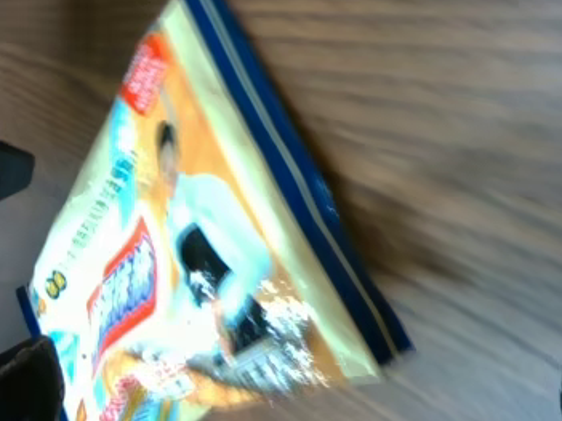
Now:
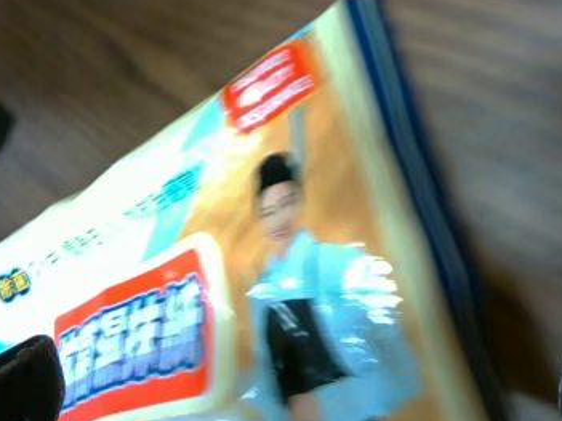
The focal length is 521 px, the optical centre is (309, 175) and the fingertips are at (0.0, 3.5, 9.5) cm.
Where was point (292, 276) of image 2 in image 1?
[183, 211]
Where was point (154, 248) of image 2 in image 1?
[124, 224]
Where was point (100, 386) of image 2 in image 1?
[103, 332]
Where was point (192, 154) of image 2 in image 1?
[120, 143]
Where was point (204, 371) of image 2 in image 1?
[153, 298]
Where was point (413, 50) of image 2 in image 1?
[243, 11]
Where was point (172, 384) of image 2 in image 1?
[137, 315]
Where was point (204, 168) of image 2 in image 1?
[129, 151]
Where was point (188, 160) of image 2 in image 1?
[119, 149]
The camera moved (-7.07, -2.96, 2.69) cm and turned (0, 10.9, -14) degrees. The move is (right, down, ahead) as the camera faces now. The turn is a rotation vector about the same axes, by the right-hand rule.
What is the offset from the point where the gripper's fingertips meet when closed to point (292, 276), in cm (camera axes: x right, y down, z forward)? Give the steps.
Same point in image 1: (183, 211)
Lens distortion: small
With the camera's turn undone = (183, 211) rotated by (0, -10.9, 14) degrees = (67, 167)
Disparity in x = 67 - 292 = -225 px
Pixels from centre = 67 - 309 = -242 px
Depth = (focal length * move right - pixels from centre * move ahead) / disparity = (521 * (-7.07) - (-242) * 2.69) / (-225) = (-3683.47 - (-650.98)) / (-225) = -3032.49 / (-225) = 13.5 cm
Right of the camera = (x - centre x) * depth / focal length = (292 - 309) * 13.5 / 521 = -0.4 cm
Down from the camera = (y - centre y) * depth / focal length = (276 - 175) * 13.5 / 521 = 2.6 cm
Offset = (right, down, depth) - fingertips = (-0.4, 2.6, 13.5) - (0.0, 3.5, 9.5) = (-0.4, -0.9, 4.0) cm
Between the fingers? no
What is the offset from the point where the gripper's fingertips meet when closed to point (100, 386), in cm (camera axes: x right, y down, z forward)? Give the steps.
Same point in image 1: (103, 332)
Lens distortion: small
With the camera's turn undone = (103, 332) rotated by (0, -10.9, 14) degrees = (-59, 276)
Disparity in x = -59 - 100 = -159 px
Pixels from centre = -59 - 309 = -368 px
Depth = (focal length * move right - pixels from centre * move ahead) / disparity = (521 * (-7.07) - (-368) * 2.69) / (-159) = (-3683.47 - (-989.92)) / (-159) = -2693.55 / (-159) = 16.9 cm
Right of the camera = (x - centre x) * depth / focal length = (100 - 309) * 16.9 / 521 = -6.8 cm
Down from the camera = (y - centre y) * depth / focal length = (386 - 175) * 16.9 / 521 = 6.8 cm
Offset = (right, down, depth) - fingertips = (-6.8, 6.8, 16.9) - (0.0, 3.5, 9.5) = (-6.8, 3.3, 7.4) cm
Between the fingers? no
